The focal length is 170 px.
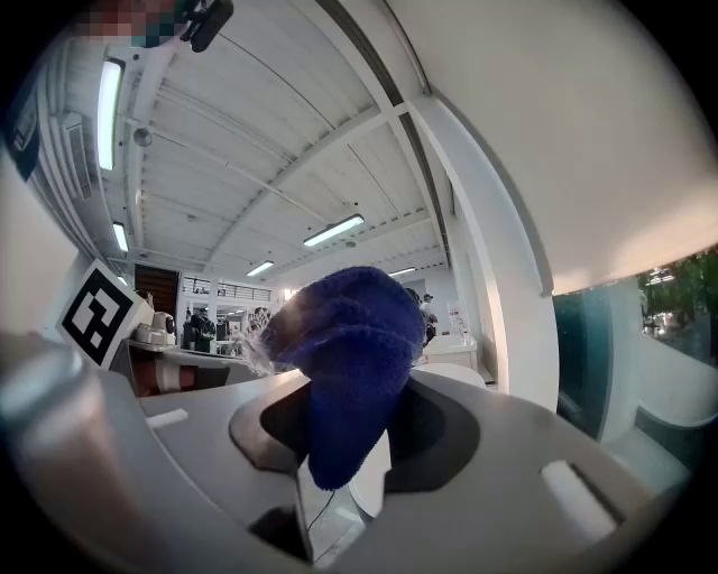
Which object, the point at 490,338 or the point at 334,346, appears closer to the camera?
the point at 334,346

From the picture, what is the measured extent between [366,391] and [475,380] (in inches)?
53.95

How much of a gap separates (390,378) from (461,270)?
254.9 centimetres

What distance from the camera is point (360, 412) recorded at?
65 millimetres

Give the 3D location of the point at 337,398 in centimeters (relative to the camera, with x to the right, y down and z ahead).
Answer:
(-1.0, 5.0, 6.6)

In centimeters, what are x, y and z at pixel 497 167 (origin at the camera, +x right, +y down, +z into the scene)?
(57.3, -48.8, 49.8)

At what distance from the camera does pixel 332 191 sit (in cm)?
218.7

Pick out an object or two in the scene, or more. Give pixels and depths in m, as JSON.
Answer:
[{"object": "blue cloth", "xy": [349, 338], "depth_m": 0.070}]

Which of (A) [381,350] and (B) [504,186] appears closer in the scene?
(A) [381,350]

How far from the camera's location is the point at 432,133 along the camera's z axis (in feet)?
2.442

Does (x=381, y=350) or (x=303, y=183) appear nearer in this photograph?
(x=381, y=350)

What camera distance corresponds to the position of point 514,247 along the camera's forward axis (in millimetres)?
493

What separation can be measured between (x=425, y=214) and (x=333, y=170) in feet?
5.662

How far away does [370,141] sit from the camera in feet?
4.980

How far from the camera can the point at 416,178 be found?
184.4cm

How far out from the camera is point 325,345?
0.228 ft

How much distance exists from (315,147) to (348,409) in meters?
2.075

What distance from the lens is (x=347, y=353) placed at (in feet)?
0.227
